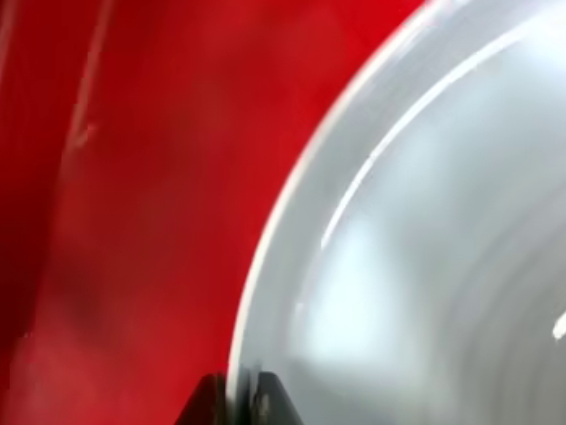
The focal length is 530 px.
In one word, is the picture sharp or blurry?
Blurry
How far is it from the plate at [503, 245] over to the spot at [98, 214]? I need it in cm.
7.6 centimetres
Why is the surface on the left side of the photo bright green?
It isn't green; the surface on the left is red.
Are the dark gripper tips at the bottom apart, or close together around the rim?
They are close together, on either side of the rim.
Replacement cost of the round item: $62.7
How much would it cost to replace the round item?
Replacing the round item would cost $62.7.
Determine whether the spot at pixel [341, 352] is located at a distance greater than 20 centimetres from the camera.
no
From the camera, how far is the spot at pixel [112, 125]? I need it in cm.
9.8 centimetres
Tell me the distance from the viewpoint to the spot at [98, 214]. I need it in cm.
10.0 centimetres
